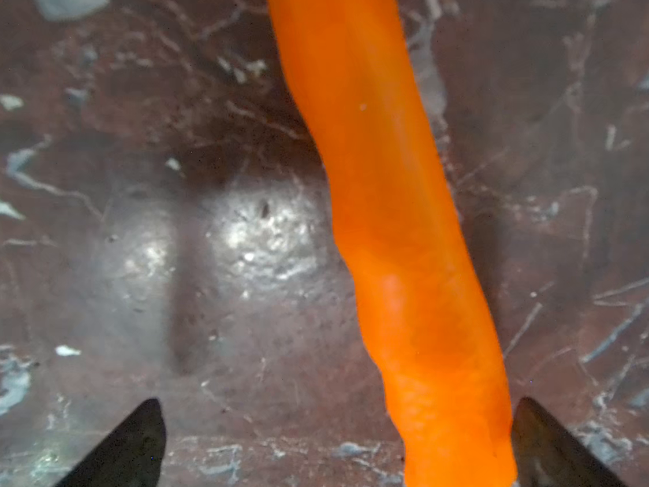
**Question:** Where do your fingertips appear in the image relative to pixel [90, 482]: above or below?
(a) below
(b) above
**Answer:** b

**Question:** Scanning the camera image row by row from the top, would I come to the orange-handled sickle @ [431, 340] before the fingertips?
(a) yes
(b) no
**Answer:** a

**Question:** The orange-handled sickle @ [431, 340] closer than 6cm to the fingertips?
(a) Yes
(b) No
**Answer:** a

